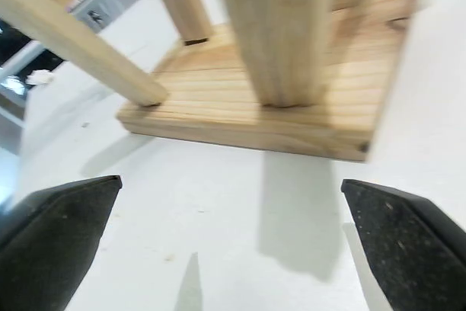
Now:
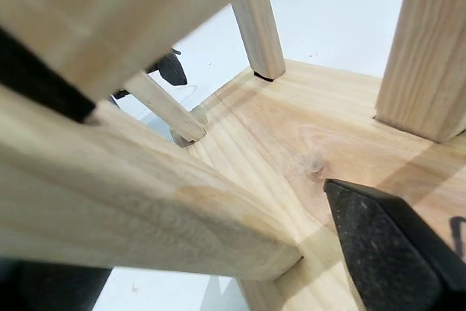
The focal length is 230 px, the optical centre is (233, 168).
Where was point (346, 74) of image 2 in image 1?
hidden
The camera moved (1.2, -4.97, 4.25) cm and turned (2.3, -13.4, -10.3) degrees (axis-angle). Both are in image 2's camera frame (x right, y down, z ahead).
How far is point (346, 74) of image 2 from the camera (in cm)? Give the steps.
Match in image 1: hidden, so can't triangulate
Depth by eye ≈ 17.9 cm
